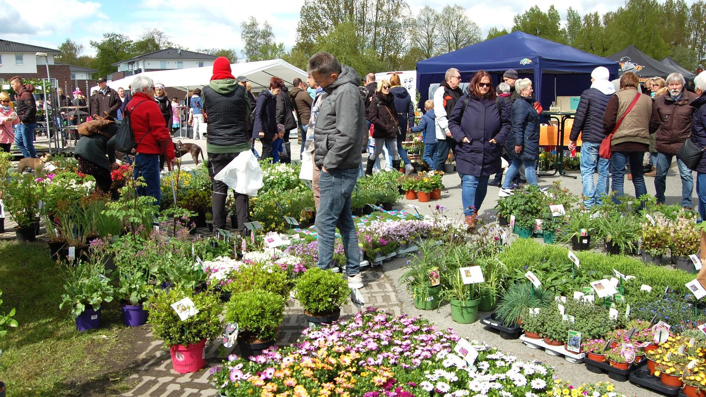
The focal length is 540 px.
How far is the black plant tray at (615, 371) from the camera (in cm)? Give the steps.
Edge pixels: (583, 360), (639, 368)
True size ≈ 34.3 cm
Apparent size = √((639 - 583)² + (368 - 360)²) = 57 px
Distance from the camera = focal length × true size / apparent size = 540 × 34.3 / 57 = 324.9 cm
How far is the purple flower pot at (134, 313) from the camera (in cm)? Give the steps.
Edge pixels: (122, 314), (148, 315)
True size ≈ 20.4 cm
Apparent size = √((148 - 122)² + (315 - 314)²) = 26 px
Distance from the camera = focal length × true size / apparent size = 540 × 20.4 / 26 = 423.7 cm
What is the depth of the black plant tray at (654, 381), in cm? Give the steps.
Edge pixels: (631, 371), (679, 390)
True size ≈ 30.3 cm
Apparent size = √((679 - 631)² + (390 - 371)²) = 52 px
Distance from the camera = focal length × true size / apparent size = 540 × 30.3 / 52 = 314.7 cm
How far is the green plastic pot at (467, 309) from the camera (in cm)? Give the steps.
Edge pixels: (450, 310), (478, 310)
True size ≈ 21.1 cm
Apparent size = 478 - 450 = 28 px
Distance from the camera = focal length × true size / apparent size = 540 × 21.1 / 28 = 406.9 cm
